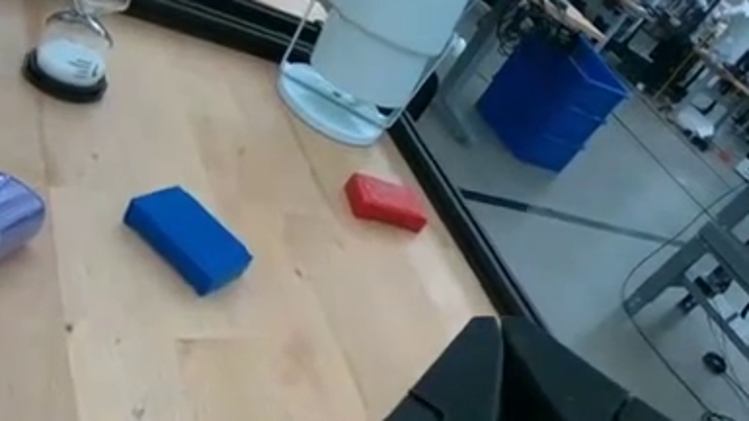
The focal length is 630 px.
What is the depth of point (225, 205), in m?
0.395
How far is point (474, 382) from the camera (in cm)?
7.7
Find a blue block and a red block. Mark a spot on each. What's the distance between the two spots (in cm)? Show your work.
Blue block: pixel (190, 238), depth ~ 33.4 cm
Red block: pixel (387, 201), depth ~ 48.3 cm
Offset in the image plane ~ 9.7 cm
Depth offset = 48.3 - 33.4 = 14.9 cm
Distance = sqrt(offset in the image plane**2 + depth offset**2) = sqrt(9.7**2 + 14.9**2) = 17.8 cm
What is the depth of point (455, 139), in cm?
300.5
